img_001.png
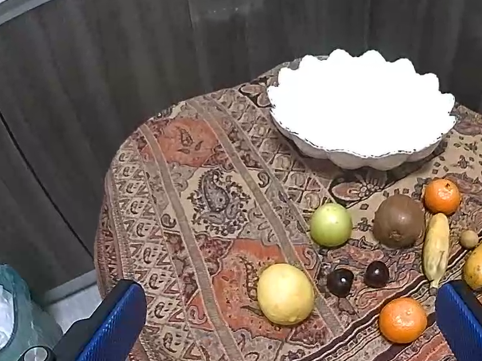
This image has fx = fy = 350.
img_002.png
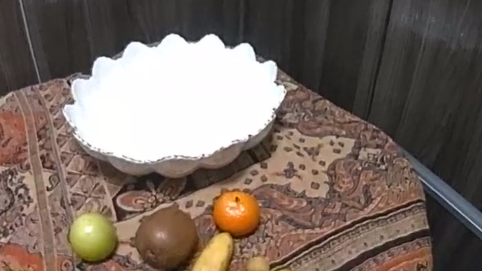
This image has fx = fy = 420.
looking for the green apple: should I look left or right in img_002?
Left.
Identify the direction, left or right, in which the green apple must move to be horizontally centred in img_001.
Left.
